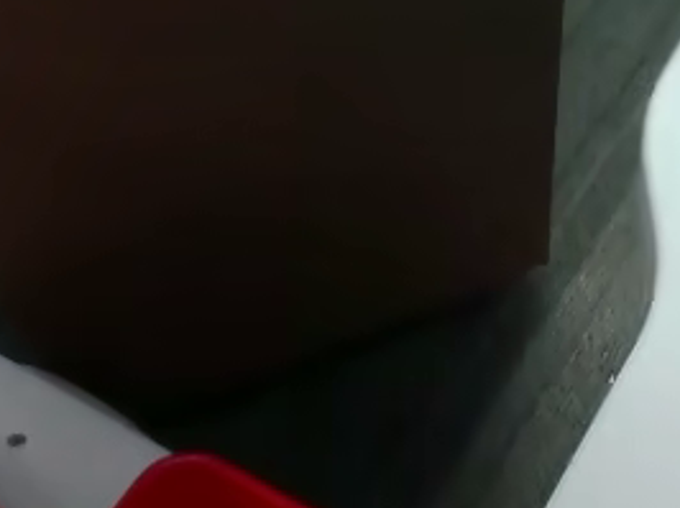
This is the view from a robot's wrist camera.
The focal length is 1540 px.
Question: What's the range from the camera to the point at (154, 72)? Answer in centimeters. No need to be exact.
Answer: 80 cm

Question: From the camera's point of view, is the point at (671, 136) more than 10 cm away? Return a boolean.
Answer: True

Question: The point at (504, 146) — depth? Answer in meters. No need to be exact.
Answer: 0.97 m

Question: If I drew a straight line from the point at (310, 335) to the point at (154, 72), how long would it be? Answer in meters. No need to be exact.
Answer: 0.33 m

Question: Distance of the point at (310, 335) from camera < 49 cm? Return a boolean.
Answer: False

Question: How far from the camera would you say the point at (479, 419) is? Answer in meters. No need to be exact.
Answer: 1.08 m

